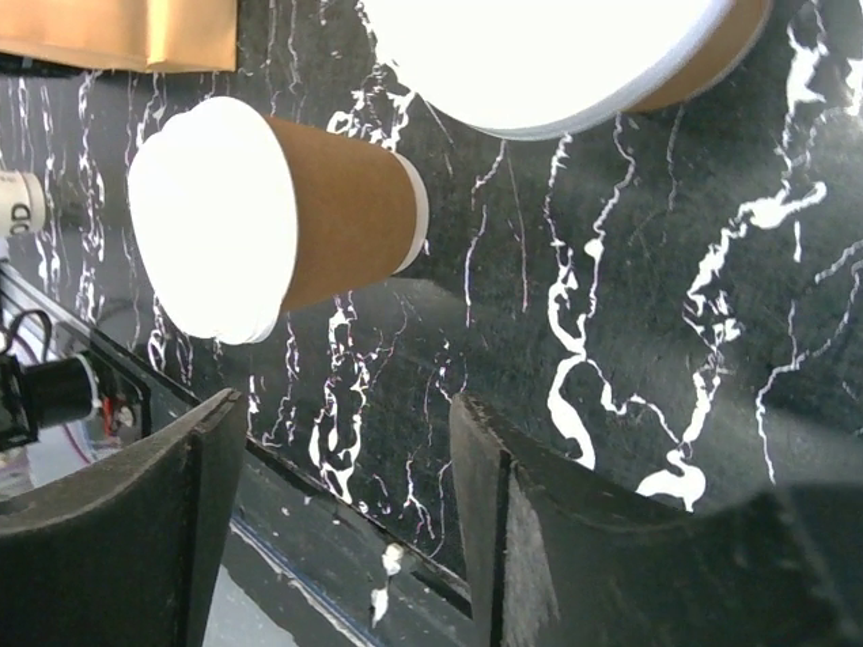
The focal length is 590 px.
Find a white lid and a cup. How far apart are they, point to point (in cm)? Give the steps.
White lid: pixel (211, 184), depth ~ 20.2 cm
Cup: pixel (279, 210), depth ~ 19.6 cm
Gap in the image plane ~ 2.6 cm
Depth gap = 20.2 - 19.6 = 0.6 cm
Straight-line distance = sqrt(gap in the image plane**2 + depth gap**2) = sqrt(2.6**2 + 0.6**2) = 2.7 cm
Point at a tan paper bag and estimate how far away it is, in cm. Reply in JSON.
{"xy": [127, 34], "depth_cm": 30.1}
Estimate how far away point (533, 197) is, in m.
0.235
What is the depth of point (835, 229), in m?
0.171
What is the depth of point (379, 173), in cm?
24.8
